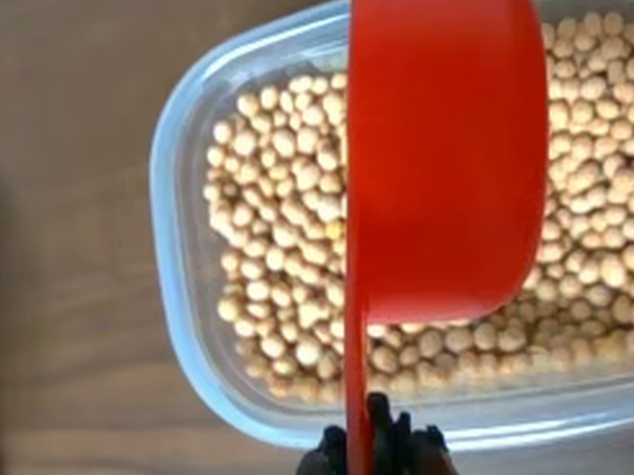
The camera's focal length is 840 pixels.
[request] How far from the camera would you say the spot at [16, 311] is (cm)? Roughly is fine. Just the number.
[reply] 34
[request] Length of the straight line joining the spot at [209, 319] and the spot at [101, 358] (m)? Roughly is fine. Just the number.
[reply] 0.11
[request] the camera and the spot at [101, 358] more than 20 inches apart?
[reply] no
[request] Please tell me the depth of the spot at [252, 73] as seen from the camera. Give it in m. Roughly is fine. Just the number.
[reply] 0.24
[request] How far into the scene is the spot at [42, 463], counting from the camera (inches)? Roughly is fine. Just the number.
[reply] 13
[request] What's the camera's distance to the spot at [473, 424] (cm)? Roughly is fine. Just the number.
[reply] 21
